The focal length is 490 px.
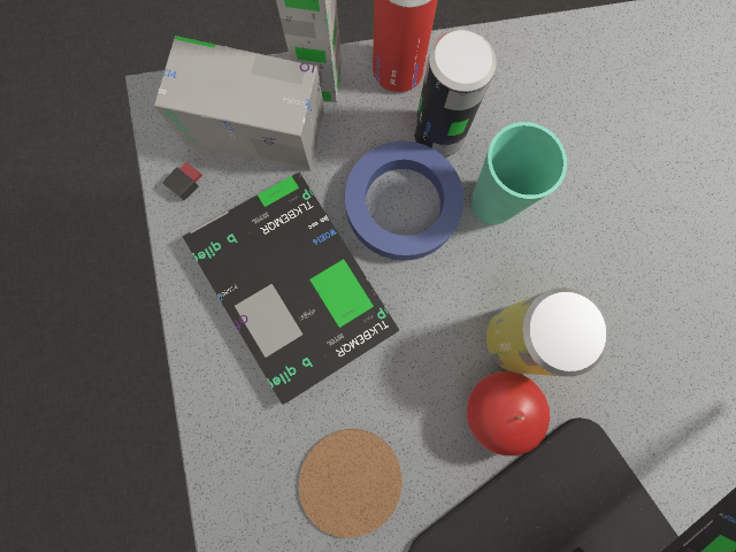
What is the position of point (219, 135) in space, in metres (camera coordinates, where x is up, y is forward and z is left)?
(0.128, 0.460, 0.134)

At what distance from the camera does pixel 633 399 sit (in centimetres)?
46.2

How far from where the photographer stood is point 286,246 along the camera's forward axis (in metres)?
0.467

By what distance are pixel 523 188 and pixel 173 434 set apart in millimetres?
930

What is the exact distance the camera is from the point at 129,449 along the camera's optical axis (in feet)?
3.529

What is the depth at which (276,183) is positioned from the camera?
498 millimetres

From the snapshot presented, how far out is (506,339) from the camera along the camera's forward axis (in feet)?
1.308

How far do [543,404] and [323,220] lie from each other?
25.7 centimetres

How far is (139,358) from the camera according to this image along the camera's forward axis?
1.108m

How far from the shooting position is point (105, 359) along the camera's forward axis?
1107 millimetres

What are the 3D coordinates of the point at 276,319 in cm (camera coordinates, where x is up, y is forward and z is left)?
(-3.9, 45.6, 8.2)

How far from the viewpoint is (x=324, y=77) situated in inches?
18.52

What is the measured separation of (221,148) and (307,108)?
4.37 inches

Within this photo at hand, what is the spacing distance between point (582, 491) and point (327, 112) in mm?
443

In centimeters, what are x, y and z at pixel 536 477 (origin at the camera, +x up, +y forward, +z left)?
(-18.5, 44.1, -15.4)

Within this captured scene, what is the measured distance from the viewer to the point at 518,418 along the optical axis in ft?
1.295
